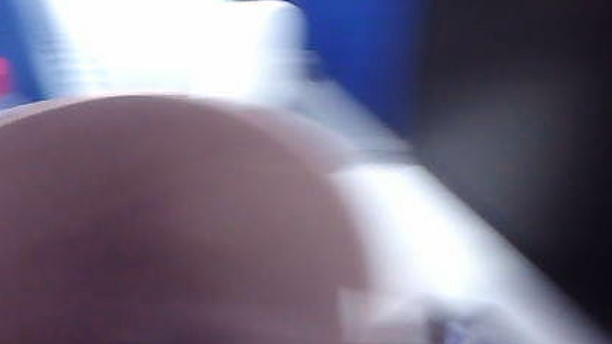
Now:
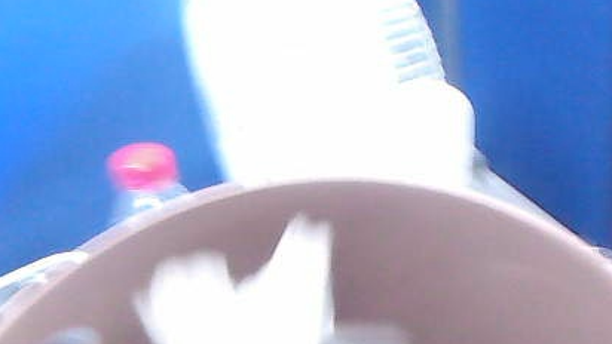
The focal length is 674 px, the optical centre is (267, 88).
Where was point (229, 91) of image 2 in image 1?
[48, 4]
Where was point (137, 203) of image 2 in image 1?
out of view
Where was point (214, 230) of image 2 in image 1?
[28, 143]
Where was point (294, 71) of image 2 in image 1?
out of view
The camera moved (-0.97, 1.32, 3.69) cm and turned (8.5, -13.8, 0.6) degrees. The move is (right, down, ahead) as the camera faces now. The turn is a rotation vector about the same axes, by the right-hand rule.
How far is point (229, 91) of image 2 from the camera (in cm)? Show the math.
In image 1: (48, 4)
Lens distortion: small
Without the rotation = (48, 4) rotated by (-8.5, 13.8, -0.6) degrees = (218, 108)
Parallax in y = 108 − 91 = 17 px
Pixels from centre = 108 − 88 = 20 px
Depth = (focal length × move down − pixels from centre × move ahead) / parallax = (674 × 1.32 − 20 × 3.69) / 17 = (889.68 − 73.8) / 17 = 815.88 / 17 = 48.0 cm
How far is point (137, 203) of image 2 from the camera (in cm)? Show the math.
In image 1: out of view, so can't triangulate
Depth by eye ≈ 45.8 cm
